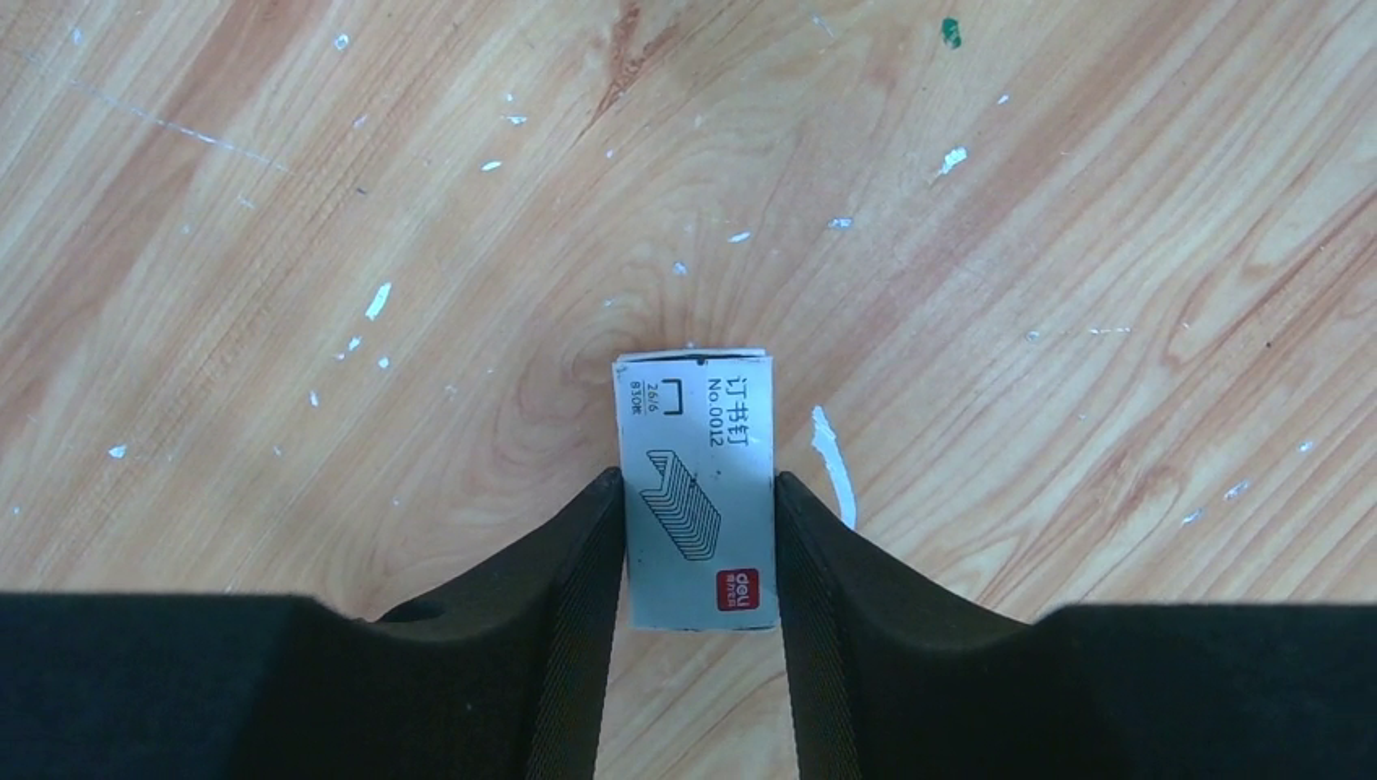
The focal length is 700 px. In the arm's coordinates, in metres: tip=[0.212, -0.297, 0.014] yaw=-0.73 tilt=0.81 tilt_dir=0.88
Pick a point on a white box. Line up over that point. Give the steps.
White box: at (695, 394)
Where the gripper would land: (697, 484)
Offset right in the image ≈ 0.000 m
Offset up in the image ≈ 0.021 m
Image right, in the arm's axes = (cos(yaw), sin(yaw)) = (cos(-0.73), sin(-0.73)) = (0.745, -0.667)
Image up, in the arm's axes = (-sin(yaw), cos(yaw)) = (0.667, 0.745)
Move = offset right · image right + offset up · image up = 0.000 · (0.745, -0.667) + 0.021 · (0.667, 0.745) = (0.014, 0.016) m
New position = tip + move = (0.212, -0.297) + (0.014, 0.016) = (0.226, -0.281) m
Distance to move = √(0.014² + 0.016²) = 0.021 m
Lined up before moving (within 0.02 m)? 0.021 ≥ 0.02, so no
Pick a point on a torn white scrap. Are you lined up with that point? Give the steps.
Torn white scrap: at (824, 437)
Where the gripper would land: (697, 484)
Offset right in the image ≈ 0.027 m
Offset up in the image ≈ 0.010 m
Image right, in the arm's axes = (cos(yaw), sin(yaw)) = (cos(-0.73), sin(-0.73)) = (0.745, -0.667)
Image up, in the arm's axes = (-sin(yaw), cos(yaw)) = (0.667, 0.745)
Move = offset right · image right + offset up · image up = 0.027 · (0.745, -0.667) + 0.010 · (0.667, 0.745) = (0.027, -0.011) m
New position = tip + move = (0.212, -0.297) + (0.027, -0.011) = (0.239, -0.308) m
Distance to move = √(0.027² + (-0.011)²) = 0.029 m
Lined up (within 0.02 m)? 0.029 ≥ 0.02, so no
